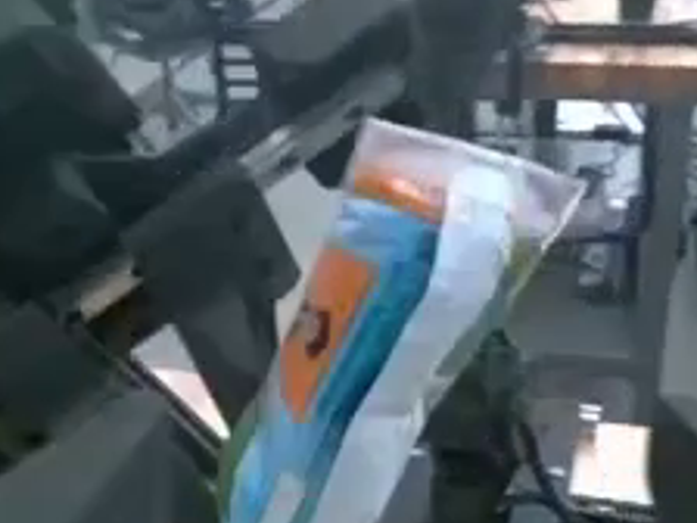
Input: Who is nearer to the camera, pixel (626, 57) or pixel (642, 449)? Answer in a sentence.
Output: Weighing pixel (626, 57) against pixel (642, 449) for camera distance, the nearer is pixel (642, 449).
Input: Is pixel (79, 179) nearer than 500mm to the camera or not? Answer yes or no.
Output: yes
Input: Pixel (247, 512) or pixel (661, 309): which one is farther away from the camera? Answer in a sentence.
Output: From the camera's viewpoint, the farther of pixel (247, 512) and pixel (661, 309) is pixel (661, 309).
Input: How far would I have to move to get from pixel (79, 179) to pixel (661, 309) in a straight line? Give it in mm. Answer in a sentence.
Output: Measured in 3D, the distance from pixel (79, 179) to pixel (661, 309) is 2115mm.
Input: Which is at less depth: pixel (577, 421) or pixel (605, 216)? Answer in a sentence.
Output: Comparing pixel (577, 421) with pixel (605, 216), the nearer to the camera is pixel (577, 421).
